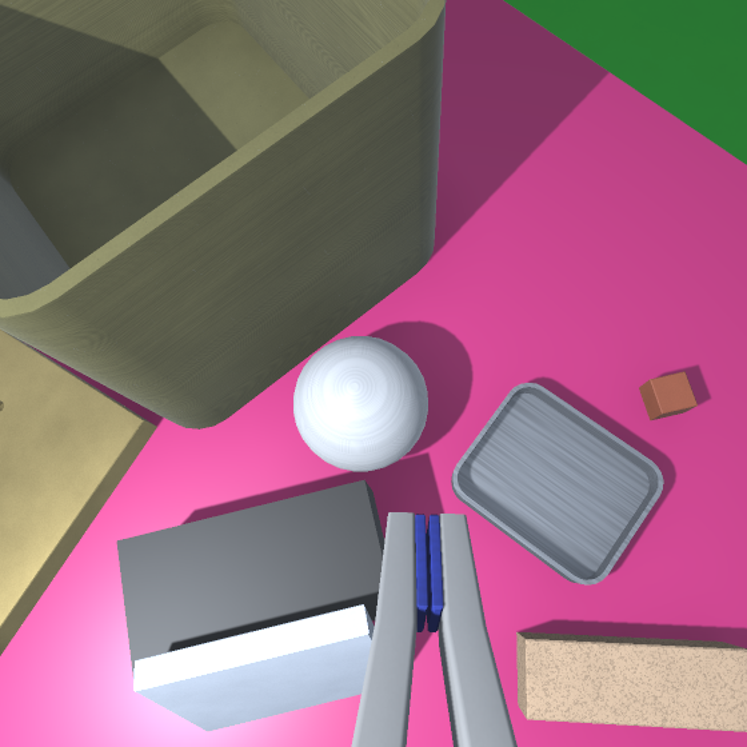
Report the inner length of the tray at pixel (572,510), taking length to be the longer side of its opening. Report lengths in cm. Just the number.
8.9
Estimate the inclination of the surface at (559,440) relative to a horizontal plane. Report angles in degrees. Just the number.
0
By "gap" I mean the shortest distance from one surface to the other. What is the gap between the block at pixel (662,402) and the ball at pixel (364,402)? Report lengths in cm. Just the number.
12.2
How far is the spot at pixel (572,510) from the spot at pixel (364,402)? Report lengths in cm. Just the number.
13.6
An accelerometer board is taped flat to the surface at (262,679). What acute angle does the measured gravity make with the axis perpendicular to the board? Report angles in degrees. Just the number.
67
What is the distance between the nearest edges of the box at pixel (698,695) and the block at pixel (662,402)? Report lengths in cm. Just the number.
11.4
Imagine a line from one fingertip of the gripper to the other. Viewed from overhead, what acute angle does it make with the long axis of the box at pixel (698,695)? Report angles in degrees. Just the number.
1
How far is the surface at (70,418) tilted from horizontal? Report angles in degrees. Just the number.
0
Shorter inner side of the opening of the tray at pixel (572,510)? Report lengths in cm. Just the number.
7.1
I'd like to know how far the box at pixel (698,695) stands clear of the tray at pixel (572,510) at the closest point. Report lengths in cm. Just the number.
2.5
